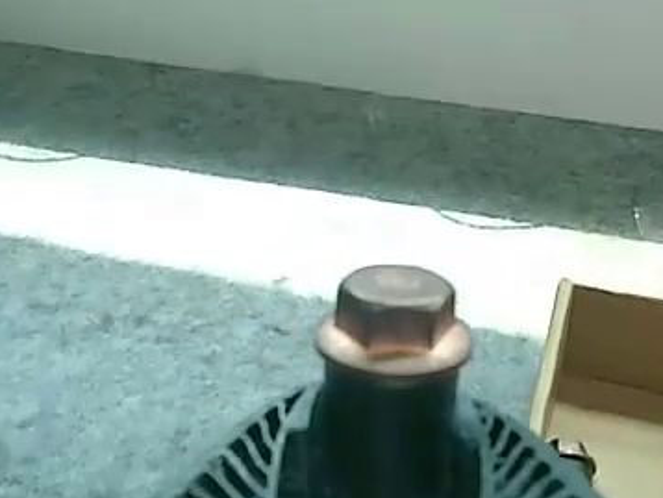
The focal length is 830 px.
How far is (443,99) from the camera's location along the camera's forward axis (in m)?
0.50

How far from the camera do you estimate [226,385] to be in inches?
13.32

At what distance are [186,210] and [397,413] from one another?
334 millimetres

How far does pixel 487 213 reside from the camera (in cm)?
41.8

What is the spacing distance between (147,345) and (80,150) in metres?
0.16

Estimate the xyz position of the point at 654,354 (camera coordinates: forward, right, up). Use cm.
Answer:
(31.1, 12.5, -4.1)

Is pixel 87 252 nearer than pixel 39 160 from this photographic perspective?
Yes

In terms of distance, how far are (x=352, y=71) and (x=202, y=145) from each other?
0.342 ft

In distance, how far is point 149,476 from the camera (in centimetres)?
30.7

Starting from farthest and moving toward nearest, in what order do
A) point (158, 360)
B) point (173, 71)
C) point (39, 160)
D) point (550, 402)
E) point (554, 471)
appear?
point (173, 71)
point (39, 160)
point (158, 360)
point (550, 402)
point (554, 471)

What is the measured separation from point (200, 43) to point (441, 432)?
45.5 centimetres

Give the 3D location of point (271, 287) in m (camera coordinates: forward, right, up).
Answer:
(0.380, -0.027, -0.017)

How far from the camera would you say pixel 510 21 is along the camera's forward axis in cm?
46.0

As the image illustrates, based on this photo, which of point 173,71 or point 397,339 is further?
point 173,71

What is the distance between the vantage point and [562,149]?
1.515ft

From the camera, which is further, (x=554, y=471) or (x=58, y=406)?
(x=58, y=406)

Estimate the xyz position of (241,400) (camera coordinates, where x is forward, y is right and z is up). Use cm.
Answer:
(33.2, -3.5, -5.9)

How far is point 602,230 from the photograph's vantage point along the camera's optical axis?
406 millimetres

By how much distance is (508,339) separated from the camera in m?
0.35

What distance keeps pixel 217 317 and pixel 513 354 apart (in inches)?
5.04

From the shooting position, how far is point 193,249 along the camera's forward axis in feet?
1.32

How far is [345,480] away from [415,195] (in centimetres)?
32.9

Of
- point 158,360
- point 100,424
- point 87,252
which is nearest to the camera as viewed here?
point 100,424
